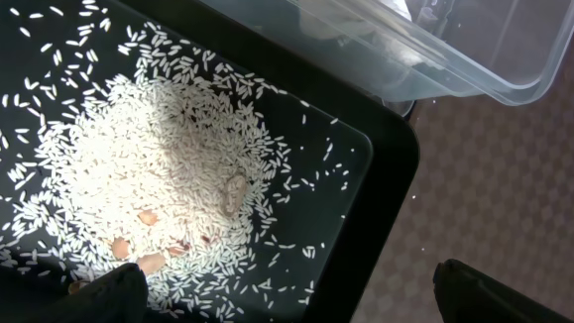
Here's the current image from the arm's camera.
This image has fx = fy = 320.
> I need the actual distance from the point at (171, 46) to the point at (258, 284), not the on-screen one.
About 6.5 in.
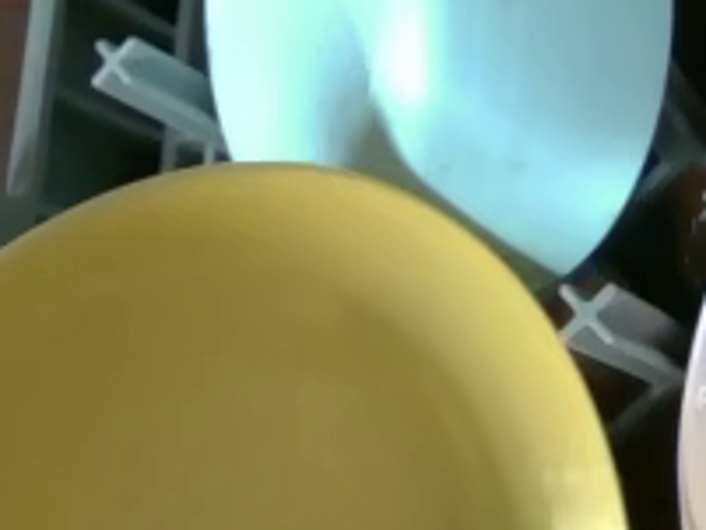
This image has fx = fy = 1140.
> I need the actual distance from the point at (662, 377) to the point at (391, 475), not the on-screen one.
About 2.4 in.
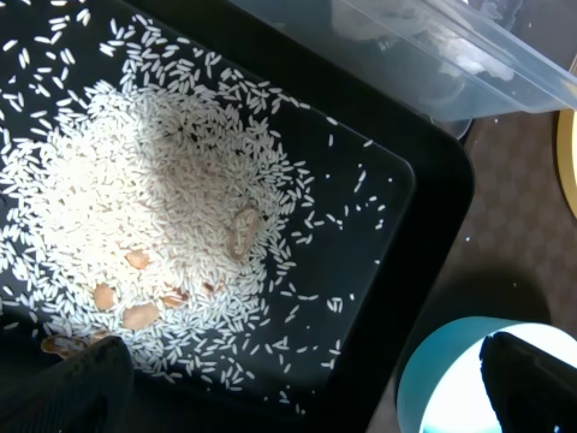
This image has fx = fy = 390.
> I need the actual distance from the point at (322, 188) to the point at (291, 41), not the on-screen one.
About 3.1 in.
